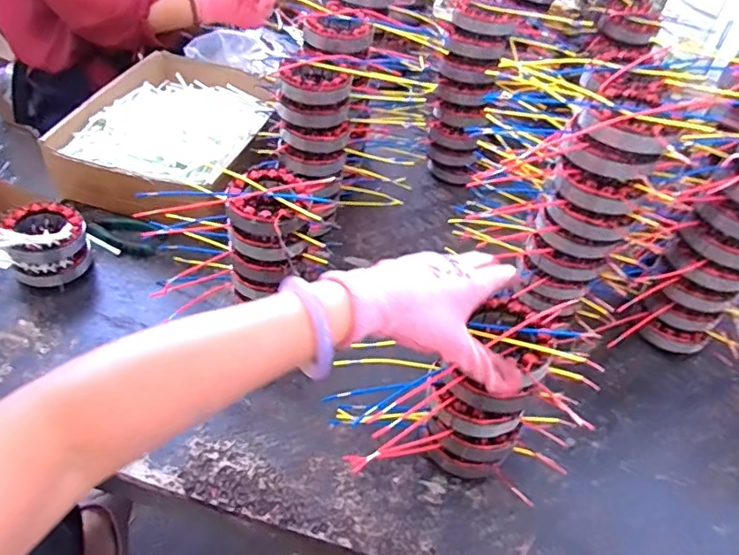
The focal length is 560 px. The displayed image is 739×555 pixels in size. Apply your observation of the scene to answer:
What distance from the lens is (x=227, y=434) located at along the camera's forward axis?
0.54 m

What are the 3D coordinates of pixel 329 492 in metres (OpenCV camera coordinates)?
(-0.038, 0.200, 0.515)

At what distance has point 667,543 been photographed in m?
0.53

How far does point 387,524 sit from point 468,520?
0.249ft

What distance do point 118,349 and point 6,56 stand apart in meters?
1.26

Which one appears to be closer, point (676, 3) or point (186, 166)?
point (186, 166)

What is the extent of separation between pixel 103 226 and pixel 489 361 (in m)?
0.55

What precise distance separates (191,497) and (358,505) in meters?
0.15

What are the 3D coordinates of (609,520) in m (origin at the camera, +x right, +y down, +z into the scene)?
(0.223, 0.227, 0.534)

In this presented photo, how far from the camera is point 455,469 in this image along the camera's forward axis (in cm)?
54.0

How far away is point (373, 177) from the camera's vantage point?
798 mm

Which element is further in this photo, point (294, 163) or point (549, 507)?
point (294, 163)

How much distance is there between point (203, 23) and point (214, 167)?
33.9cm

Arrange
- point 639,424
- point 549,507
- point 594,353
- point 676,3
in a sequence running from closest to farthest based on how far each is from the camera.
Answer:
point 549,507, point 639,424, point 594,353, point 676,3

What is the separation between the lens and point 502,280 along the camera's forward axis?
437mm

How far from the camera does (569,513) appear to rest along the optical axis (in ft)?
1.75

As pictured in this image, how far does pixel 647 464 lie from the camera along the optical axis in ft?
1.90

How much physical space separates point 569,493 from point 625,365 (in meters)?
0.20

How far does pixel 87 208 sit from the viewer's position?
74.7cm

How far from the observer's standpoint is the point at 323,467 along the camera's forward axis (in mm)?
532

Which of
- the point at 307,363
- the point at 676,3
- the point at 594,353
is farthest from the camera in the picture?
the point at 676,3

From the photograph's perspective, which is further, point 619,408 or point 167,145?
point 167,145

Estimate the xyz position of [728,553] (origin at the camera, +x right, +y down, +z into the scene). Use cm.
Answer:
(32.3, 24.9, 52.3)
